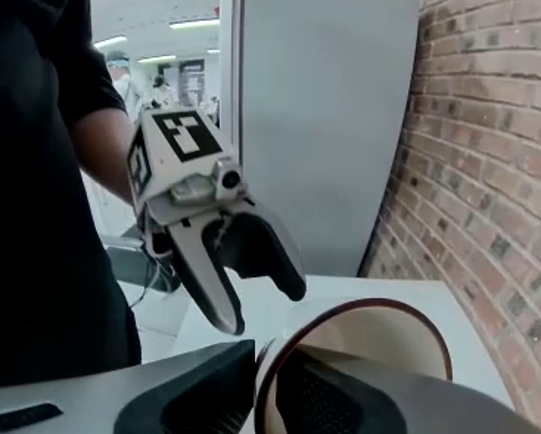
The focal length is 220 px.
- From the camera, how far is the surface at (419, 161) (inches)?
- 25.1 inches
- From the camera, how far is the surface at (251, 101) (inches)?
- 23.6 inches
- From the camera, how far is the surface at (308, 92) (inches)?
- 23.3 inches
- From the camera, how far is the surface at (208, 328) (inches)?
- 14.1 inches
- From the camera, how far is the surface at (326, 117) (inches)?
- 24.7 inches
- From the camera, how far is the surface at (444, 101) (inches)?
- 19.8 inches
